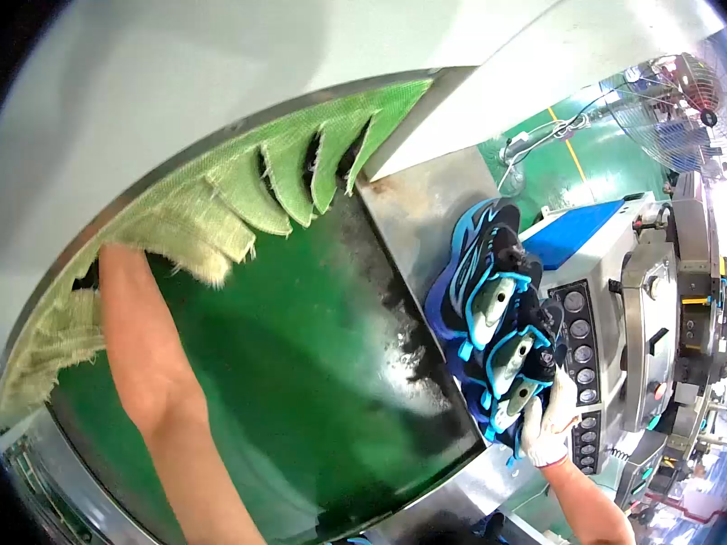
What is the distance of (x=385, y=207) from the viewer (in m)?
0.392

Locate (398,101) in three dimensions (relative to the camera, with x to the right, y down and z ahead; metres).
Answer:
(0.023, -0.128, 0.179)

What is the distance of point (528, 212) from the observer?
1.332m

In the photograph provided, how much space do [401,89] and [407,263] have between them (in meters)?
0.265

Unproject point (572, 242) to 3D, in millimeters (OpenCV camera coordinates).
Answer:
(621, -100, 666)

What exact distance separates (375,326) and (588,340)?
0.572m

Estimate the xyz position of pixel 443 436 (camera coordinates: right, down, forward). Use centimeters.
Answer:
(14.1, 30.1, 43.5)

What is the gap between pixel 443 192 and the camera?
1.356ft

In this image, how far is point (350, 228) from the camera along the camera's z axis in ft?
1.296

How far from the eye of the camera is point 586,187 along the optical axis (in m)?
1.533

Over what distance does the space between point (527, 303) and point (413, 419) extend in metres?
0.264

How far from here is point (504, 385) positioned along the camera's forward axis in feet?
1.029

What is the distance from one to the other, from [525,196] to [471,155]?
3.754 ft

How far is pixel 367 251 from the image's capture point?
0.402m

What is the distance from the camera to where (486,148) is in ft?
4.094

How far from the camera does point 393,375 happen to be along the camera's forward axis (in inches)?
16.31
